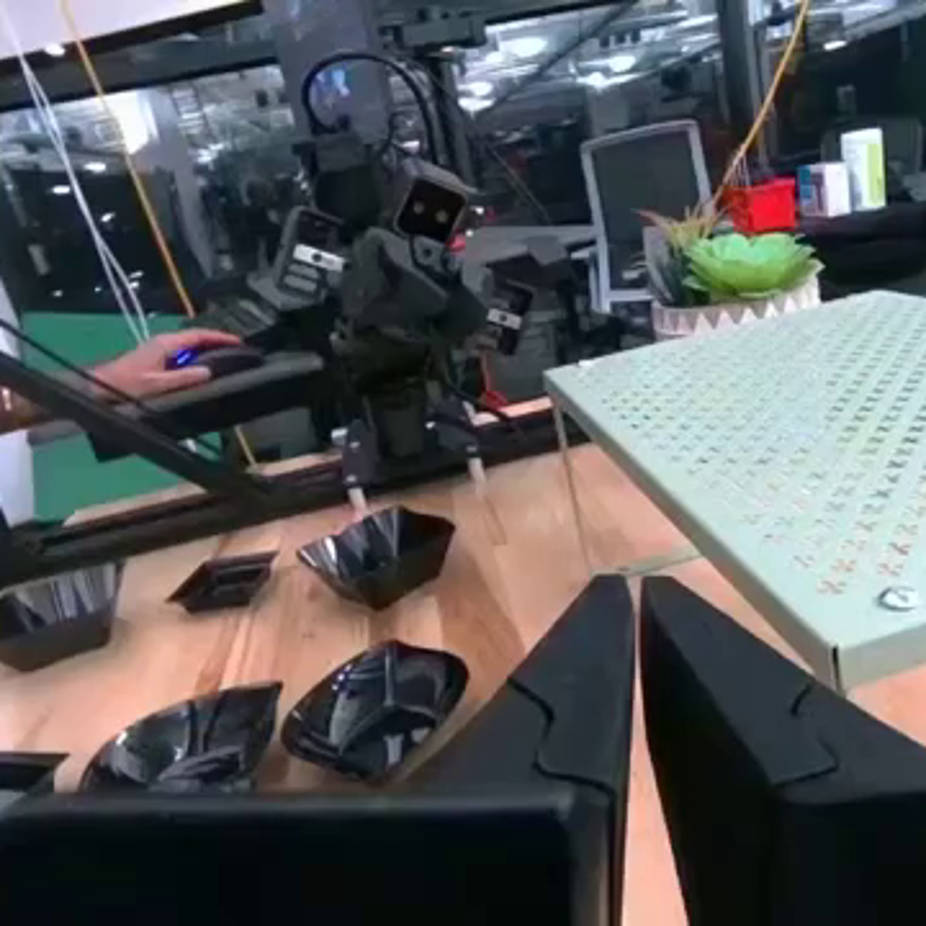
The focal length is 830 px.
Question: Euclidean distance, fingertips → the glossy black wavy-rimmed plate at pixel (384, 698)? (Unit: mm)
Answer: 310

